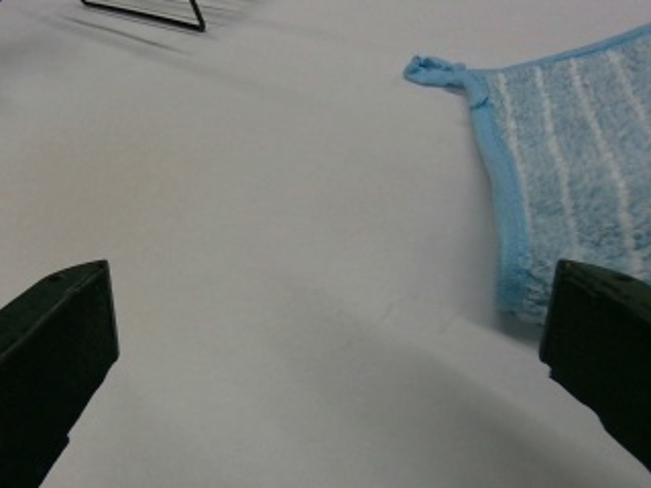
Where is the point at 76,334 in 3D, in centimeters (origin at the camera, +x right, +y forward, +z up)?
(-4.3, 7.2, -1.6)

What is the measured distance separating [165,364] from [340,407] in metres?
0.065

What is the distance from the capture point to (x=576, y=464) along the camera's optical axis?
0.118 metres

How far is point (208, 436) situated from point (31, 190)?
19.1 cm

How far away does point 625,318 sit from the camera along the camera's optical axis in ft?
0.241

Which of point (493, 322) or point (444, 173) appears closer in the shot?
point (493, 322)

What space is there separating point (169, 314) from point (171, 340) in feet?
0.040

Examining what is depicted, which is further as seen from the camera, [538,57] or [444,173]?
[538,57]

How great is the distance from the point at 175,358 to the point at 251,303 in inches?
1.32

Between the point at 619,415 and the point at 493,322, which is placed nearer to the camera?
the point at 619,415

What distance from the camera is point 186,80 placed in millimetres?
283

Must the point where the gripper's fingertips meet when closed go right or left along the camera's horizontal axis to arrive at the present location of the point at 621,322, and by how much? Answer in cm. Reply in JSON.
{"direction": "right", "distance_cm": 4.8}

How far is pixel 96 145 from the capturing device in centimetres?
25.5

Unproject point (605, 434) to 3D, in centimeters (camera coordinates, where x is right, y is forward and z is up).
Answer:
(7.2, 12.1, -5.0)

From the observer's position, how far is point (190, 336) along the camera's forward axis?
160 millimetres

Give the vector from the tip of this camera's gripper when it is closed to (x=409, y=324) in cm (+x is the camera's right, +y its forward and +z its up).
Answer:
(2.9, 3.7, -2.0)

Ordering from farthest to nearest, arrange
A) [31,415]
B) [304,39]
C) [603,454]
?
[304,39] → [603,454] → [31,415]

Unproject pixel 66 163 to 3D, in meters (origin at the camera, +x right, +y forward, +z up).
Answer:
(-0.154, 0.249, 0.048)

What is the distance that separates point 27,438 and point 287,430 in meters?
0.086

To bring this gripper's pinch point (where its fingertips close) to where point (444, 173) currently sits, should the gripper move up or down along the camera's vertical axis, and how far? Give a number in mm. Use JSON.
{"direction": "up", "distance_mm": 36}

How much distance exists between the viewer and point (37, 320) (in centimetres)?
6.3

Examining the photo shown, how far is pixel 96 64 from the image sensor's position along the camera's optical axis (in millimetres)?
328

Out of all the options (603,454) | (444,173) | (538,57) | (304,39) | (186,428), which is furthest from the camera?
(304,39)

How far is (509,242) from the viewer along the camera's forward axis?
0.475 feet

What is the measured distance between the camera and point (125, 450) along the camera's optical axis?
0.137 meters

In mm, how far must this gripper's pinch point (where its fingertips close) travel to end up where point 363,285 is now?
52

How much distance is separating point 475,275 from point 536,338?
0.091 feet
